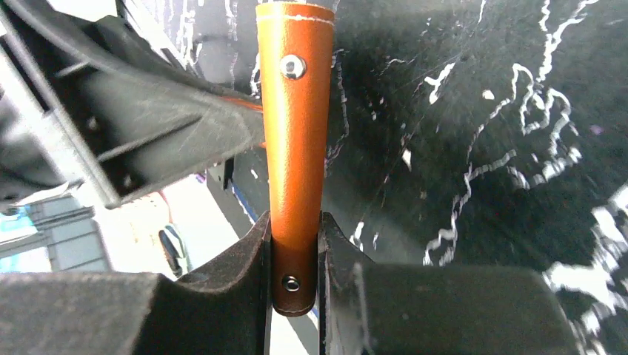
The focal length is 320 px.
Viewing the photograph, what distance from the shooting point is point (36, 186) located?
6.85 inches

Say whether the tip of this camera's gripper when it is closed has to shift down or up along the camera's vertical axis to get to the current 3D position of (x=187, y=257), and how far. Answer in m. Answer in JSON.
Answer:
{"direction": "down", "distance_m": 0.138}

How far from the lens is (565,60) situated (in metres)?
0.090

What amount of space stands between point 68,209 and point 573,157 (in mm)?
2911

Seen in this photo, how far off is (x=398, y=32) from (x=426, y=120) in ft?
0.124

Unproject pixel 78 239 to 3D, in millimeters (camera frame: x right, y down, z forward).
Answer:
(-1619, 407, 2181)

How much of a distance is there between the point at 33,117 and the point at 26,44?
3.2cm

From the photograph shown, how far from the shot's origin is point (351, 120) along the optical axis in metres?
0.165

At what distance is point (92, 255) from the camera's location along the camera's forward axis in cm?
213.0

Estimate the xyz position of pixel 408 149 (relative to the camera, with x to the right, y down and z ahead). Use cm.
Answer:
(4.1, -1.4, 14.1)

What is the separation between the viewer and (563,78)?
91mm

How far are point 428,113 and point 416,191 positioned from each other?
35 millimetres

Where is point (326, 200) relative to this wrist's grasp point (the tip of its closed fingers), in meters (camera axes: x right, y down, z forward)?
(0.016, -0.006, 0.052)

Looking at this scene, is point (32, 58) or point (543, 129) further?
point (32, 58)

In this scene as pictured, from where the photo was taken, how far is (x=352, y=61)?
15.3 cm

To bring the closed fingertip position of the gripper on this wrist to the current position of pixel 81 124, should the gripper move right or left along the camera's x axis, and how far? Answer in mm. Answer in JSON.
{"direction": "left", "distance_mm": 96}

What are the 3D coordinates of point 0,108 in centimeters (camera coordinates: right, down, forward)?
(-14.8, -3.4, 15.0)

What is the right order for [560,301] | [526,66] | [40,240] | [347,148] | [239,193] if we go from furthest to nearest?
[40,240], [239,193], [347,148], [526,66], [560,301]

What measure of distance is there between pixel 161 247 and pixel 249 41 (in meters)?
0.614

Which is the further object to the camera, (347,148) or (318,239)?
(347,148)

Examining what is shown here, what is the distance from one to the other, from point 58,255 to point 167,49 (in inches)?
93.31

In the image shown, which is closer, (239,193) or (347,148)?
(347,148)

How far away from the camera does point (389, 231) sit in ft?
0.539

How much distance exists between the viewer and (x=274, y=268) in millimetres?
119

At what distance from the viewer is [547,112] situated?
9.6 cm

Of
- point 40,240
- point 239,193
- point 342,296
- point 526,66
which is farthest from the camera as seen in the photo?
point 40,240

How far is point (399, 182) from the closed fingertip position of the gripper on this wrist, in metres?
0.050
